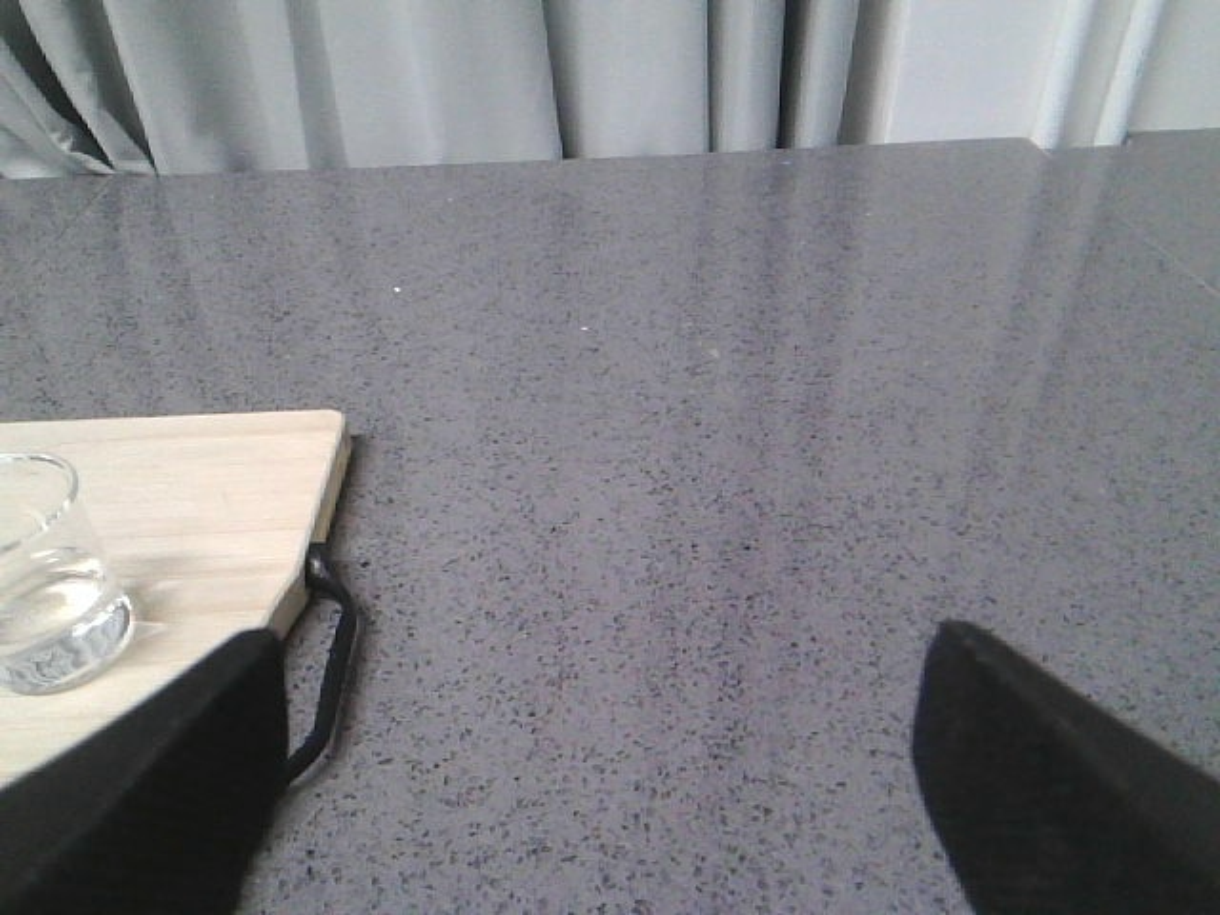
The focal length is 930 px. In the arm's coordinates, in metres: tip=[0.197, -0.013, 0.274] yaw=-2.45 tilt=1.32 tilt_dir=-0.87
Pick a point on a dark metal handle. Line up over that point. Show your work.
Dark metal handle: at (325, 582)
Going straight down, the gripper lands: below the picture
Gap right in the picture: about -0.111 m
Gap up in the picture: about 0.173 m
Picture right, in the arm's axes = (cos(yaw), sin(yaw)) = (cos(-2.45), sin(-2.45)) = (-0.770, -0.638)
Picture up, in the arm's axes = (-sin(yaw), cos(yaw)) = (0.638, -0.770)
Move = gap right * picture right + gap up * picture up = -0.111 * (-0.770, -0.638) + 0.173 * (0.638, -0.770) = (0.196, -0.062) m
New position = tip + move = (0.197, -0.013) + (0.196, -0.062) = (0.393, -0.075) m
Distance to move = sqrt(0.196^2 + (-0.062)^2) = 0.206 m
Lined up before moving (within 0.02 m)? 0.206 >= 0.02, so no
